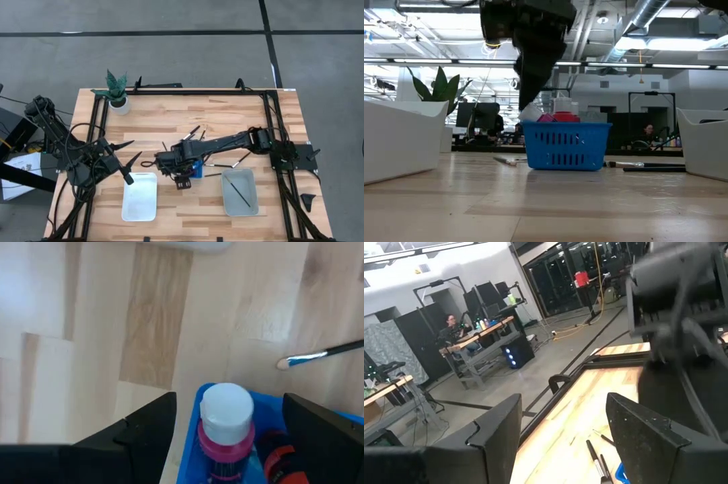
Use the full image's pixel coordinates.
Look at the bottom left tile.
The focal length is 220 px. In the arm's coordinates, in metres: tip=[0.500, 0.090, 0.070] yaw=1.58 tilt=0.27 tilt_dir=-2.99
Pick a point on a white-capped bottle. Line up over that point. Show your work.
White-capped bottle: at (226, 427)
Where the gripper would land: (230, 399)
Error right in the image ≈ -0.002 m
Error up in the image ≈ -0.012 m
Image right, in the arm's axes = (cos(yaw), sin(yaw)) = (cos(1.58), sin(1.58)) = (-0.009, 1.000)
Image up, in the arm's axes = (-sin(yaw), cos(yaw)) = (-1.000, -0.009)
Move = error right · image right + error up · image up = -0.002 · (-0.009, 1.000) + (-0.012) · (-1.000, -0.009) = (0.012, -0.002) m
New position = tip + move = (0.500, 0.090) + (0.012, -0.002) = (0.512, 0.088) m
Distance to move = √(0.012² + (-0.002)²) = 0.012 m
Already lined up (within 0.02 m)? 0.012 < 0.02, so yes
